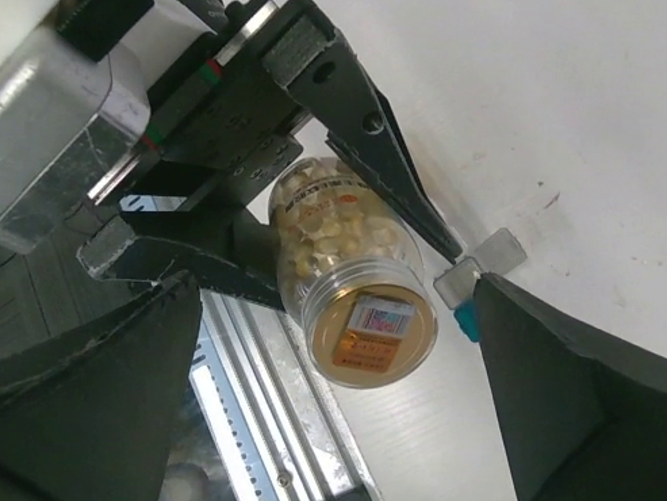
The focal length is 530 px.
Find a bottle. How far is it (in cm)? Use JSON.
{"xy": [351, 262], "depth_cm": 15.8}
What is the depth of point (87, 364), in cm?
8.3
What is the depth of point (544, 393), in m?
0.098
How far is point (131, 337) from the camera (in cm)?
9.9
